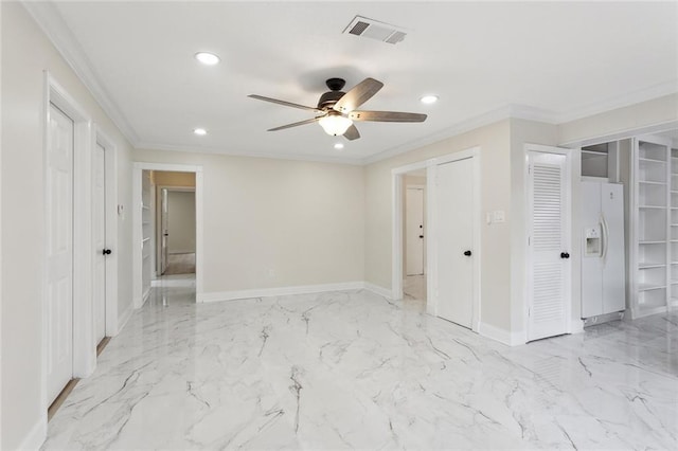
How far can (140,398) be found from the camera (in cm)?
241

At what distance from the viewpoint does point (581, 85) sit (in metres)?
2.90

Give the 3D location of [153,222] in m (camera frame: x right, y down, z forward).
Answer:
(-3.70, -0.05, 6.85)

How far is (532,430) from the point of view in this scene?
80.8 inches

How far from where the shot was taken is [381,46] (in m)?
2.26

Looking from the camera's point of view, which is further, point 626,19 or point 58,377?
point 58,377

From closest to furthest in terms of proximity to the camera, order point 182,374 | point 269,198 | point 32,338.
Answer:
point 32,338 → point 182,374 → point 269,198

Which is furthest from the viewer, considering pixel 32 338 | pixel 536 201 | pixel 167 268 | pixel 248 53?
pixel 167 268

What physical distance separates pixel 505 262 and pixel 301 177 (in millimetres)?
3545

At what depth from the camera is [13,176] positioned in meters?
1.63

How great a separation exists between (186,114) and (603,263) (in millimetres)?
5123

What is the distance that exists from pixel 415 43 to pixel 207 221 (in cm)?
415

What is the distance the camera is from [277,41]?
2.21 meters

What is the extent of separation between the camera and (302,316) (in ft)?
14.9

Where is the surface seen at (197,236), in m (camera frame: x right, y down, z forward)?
(-2.16, 0.17, 5.25)

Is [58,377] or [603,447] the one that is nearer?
[603,447]

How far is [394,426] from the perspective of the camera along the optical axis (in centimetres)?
209

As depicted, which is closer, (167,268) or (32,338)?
(32,338)

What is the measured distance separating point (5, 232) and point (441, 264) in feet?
13.4

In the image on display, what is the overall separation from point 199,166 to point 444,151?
360 centimetres

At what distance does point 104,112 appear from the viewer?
3.35m

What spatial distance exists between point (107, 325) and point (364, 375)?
112 inches

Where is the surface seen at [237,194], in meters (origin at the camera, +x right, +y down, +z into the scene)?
(-1.62, -0.50, 5.50)
